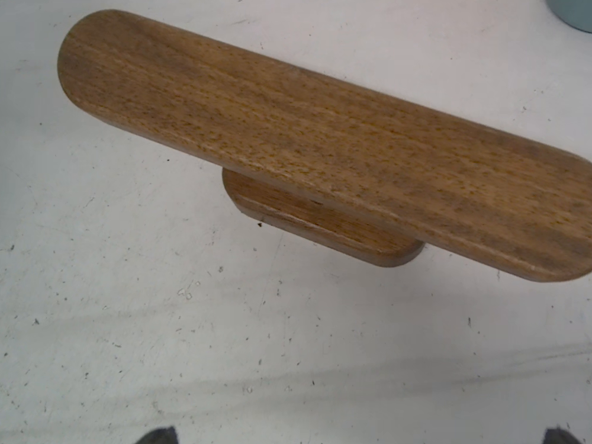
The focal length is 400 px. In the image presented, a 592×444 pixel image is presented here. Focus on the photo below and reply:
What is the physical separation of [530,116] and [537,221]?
140mm

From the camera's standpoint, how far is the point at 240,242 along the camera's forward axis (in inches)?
9.86

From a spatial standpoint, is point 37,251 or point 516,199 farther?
point 37,251

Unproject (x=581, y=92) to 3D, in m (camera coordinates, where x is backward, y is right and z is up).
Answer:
(-0.247, 0.197, 0.084)

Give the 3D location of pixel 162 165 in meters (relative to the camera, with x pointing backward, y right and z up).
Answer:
(-0.281, -0.085, 0.035)

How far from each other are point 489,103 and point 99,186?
0.265 meters

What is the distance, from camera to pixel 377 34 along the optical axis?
294 millimetres

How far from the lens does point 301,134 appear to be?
175 millimetres

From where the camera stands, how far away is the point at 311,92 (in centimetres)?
17.8

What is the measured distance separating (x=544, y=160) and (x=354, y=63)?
17.4 cm

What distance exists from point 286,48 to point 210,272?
0.165 m

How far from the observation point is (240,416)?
0.700 feet

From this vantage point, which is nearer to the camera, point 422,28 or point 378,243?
point 378,243

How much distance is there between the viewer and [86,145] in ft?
0.973

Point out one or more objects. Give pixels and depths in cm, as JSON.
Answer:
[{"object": "wooden stand", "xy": [337, 141], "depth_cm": 17.0}]

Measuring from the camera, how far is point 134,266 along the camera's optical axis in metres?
0.257

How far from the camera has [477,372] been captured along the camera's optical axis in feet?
0.649
